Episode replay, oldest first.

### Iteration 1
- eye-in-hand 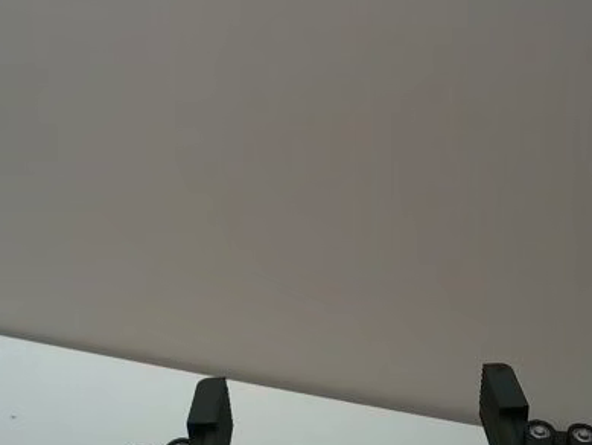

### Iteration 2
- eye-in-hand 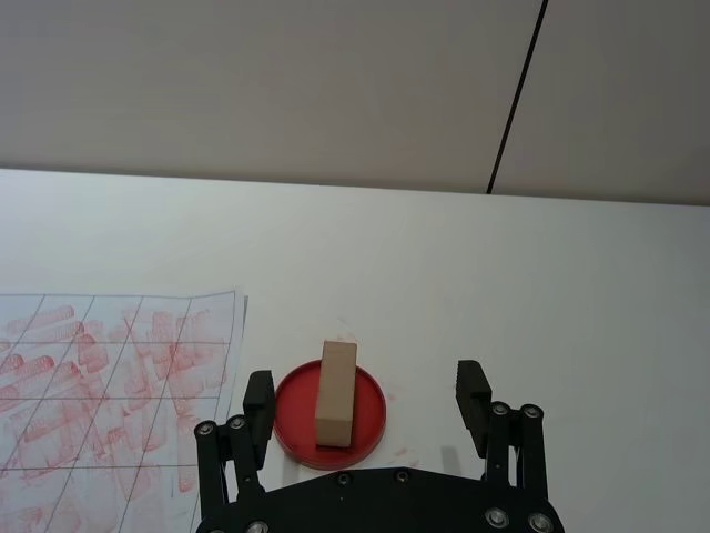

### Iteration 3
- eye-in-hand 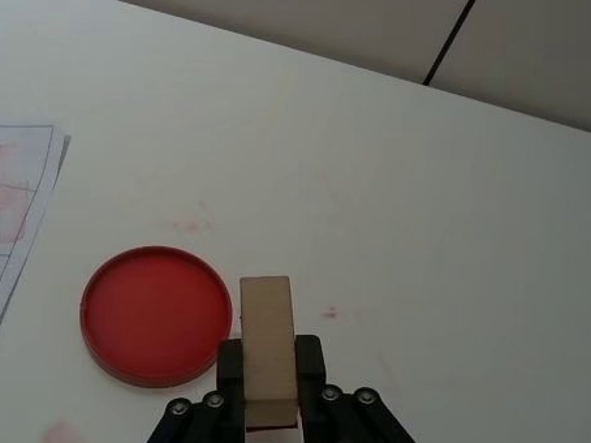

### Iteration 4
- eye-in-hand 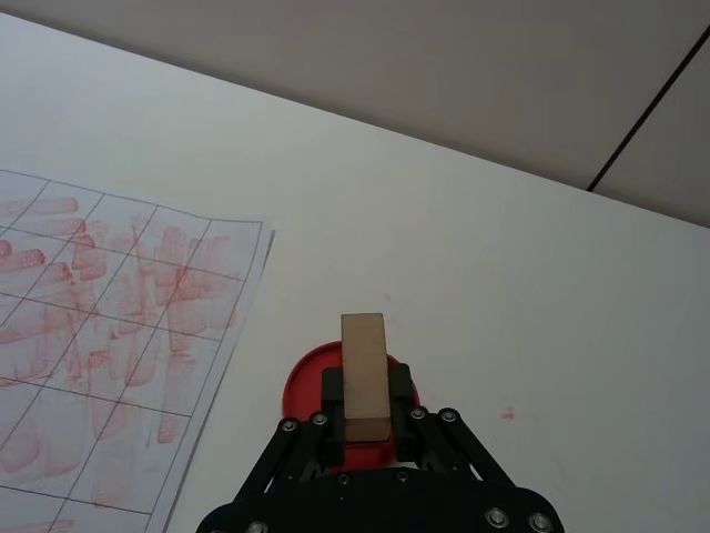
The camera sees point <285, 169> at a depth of 300 millimetres.
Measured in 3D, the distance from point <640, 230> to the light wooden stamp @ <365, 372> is 267 millimetres.
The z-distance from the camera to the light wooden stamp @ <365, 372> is 168 millimetres.
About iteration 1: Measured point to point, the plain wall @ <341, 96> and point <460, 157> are 80 millimetres apart.
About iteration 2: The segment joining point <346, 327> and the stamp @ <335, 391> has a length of 79 millimetres.
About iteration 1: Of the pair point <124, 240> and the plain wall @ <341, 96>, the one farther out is point <124, 240>.
